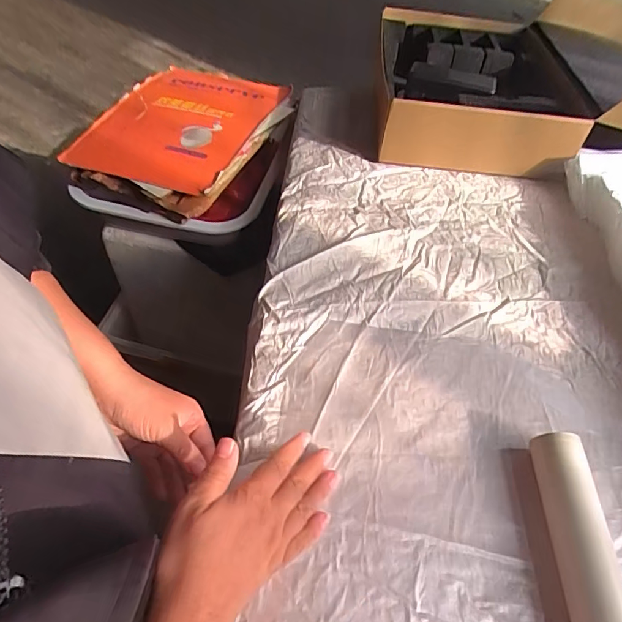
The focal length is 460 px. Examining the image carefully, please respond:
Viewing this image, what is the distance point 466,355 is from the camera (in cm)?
45.1

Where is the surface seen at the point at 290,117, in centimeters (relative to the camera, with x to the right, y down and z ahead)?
(-3.3, -31.6, 75.0)

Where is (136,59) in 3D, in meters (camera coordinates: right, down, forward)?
(-0.689, -0.993, 1.815)

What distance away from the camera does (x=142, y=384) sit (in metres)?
0.372

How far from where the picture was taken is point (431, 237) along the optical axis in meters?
0.548

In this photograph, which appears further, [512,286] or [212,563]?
[512,286]

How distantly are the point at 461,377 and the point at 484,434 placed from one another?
0.186ft

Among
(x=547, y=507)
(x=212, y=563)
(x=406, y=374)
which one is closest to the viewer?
(x=212, y=563)

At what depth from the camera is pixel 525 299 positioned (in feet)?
1.640

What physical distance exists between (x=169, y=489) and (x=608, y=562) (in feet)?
1.089

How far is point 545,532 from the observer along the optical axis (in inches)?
14.08

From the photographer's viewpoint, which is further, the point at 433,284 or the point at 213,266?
the point at 213,266

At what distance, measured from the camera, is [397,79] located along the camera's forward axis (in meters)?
0.757

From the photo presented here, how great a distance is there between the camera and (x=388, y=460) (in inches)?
15.18

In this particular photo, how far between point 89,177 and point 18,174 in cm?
34.5

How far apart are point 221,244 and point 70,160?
0.791 feet

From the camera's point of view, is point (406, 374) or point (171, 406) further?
point (406, 374)

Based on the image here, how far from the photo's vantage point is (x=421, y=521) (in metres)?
0.359

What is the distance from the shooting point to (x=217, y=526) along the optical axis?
0.282 m

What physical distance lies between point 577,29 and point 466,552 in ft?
2.697

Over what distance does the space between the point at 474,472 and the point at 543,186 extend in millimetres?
430

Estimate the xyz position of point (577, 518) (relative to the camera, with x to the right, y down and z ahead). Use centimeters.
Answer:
(19.6, 15.3, 33.9)

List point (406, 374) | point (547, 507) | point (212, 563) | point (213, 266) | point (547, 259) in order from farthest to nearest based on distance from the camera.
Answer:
point (213, 266) → point (547, 259) → point (406, 374) → point (547, 507) → point (212, 563)
